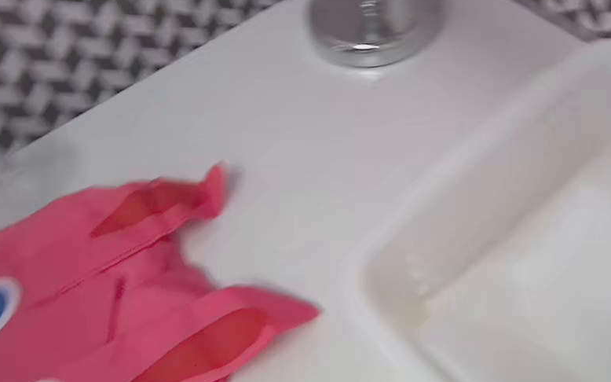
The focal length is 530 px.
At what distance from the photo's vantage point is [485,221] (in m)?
0.368

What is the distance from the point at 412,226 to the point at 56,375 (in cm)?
27.3

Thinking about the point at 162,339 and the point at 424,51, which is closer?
the point at 162,339

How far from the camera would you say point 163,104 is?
55.9cm

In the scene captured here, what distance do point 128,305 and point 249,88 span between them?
237mm

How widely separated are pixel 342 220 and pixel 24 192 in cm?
29.2

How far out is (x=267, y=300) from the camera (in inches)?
14.96

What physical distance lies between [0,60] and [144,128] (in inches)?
5.75

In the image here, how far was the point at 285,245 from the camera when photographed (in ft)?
1.400

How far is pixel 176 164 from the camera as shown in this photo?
0.504 meters

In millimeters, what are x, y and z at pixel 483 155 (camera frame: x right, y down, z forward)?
(120, -22, 342)

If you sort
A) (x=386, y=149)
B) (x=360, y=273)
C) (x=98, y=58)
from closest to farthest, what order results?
(x=360, y=273), (x=386, y=149), (x=98, y=58)

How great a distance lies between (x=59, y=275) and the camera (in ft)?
1.462

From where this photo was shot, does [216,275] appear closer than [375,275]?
No

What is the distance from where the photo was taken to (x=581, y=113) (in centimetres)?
37.0

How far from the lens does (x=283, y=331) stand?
0.365 m

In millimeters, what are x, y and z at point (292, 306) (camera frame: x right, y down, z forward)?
(-7, 77, 383)

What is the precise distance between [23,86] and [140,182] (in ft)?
0.618

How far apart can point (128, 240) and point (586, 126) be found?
368 millimetres

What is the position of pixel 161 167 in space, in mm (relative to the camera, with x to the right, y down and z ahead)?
(-129, -20, 507)

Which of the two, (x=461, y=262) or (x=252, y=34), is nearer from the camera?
(x=461, y=262)

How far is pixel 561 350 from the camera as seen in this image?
33.2 centimetres

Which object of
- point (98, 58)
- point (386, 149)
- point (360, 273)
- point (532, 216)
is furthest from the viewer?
point (98, 58)
